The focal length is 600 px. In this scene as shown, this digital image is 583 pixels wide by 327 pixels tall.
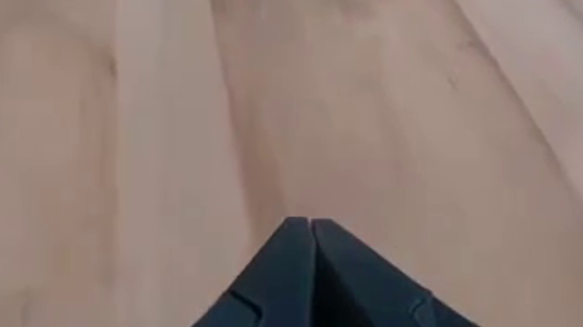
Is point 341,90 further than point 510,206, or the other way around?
point 341,90

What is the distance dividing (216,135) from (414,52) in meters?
0.116

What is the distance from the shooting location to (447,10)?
0.325 meters

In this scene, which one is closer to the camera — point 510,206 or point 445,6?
point 510,206

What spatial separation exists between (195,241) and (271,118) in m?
0.068

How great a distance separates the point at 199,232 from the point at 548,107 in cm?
17.9

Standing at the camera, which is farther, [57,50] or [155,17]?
[155,17]

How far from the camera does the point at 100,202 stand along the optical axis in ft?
0.676

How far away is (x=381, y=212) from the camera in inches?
8.92

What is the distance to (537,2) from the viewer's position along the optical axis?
0.347 metres

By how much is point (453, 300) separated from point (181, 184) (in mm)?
104

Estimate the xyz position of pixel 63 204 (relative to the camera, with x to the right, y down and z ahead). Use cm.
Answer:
(-7.9, 1.4, 20.3)

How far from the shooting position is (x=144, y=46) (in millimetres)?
263

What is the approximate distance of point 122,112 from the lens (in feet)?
0.772

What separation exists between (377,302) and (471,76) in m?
0.237

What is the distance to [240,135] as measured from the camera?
0.782 ft

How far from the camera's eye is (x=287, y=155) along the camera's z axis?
236mm

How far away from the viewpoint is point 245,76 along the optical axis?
262 millimetres

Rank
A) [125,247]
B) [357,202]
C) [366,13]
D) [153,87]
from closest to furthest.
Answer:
[125,247] → [357,202] → [153,87] → [366,13]

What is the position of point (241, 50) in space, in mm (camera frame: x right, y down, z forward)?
(-23, -52, 273)

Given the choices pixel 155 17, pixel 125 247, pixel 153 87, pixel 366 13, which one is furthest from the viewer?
pixel 366 13

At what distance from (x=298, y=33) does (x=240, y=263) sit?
132 mm

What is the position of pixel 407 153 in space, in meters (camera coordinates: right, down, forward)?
(0.047, -0.004, 0.249)
